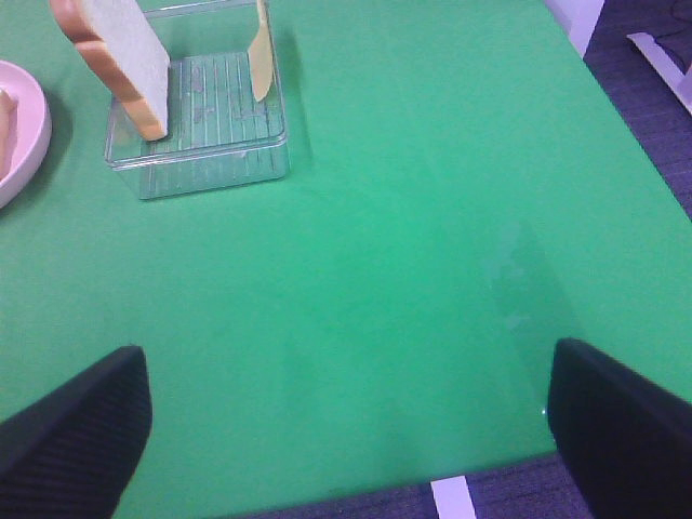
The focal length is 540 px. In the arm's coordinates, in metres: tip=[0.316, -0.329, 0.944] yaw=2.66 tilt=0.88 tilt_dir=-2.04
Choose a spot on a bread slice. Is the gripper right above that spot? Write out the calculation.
Bread slice: at (111, 32)
Going straight down, the gripper lands at: (343, 480)
Error right in the image ~ -0.167 m
Error up in the image ~ 0.294 m
Image right, in the arm's axes = (cos(yaw), sin(yaw)) = (cos(2.66), sin(2.66)) = (-0.886, 0.463)
Image up, in the arm's axes = (-sin(yaw), cos(yaw)) = (-0.463, -0.886)
Move = error right * image right + error up * image up = -0.167 * (-0.886, 0.463) + 0.294 * (-0.463, -0.886) = (0.012, -0.338) m
Goal = tip + move = (0.316, -0.329) + (0.012, -0.338) = (0.328, -0.667) m
Distance to move = sqrt(0.012**2 + (-0.338)**2) = 0.338 m
Lined up (within 0.02 m)? 0.338 >= 0.02, so no
